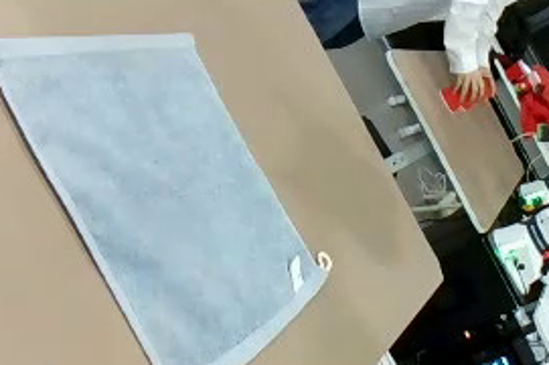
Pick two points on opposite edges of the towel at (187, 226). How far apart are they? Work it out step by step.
True size: about 34.2 cm
Edge pixels: (83, 39), (257, 351)
Size in pixels = sqrt((257 - 83)^2 + (351 - 39)^2) = 357 px
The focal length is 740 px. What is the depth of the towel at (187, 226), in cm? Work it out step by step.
Depth = focal length * true size / size in pixels = 740 * 34.2 / 357 = 70.9 cm
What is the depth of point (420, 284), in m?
1.144
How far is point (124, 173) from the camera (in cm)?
62.5
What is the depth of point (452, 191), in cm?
237.3
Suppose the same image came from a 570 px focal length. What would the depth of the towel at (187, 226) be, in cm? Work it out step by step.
Depth = focal length * true size / size in pixels = 570 * 34.2 / 357 = 54.6 cm
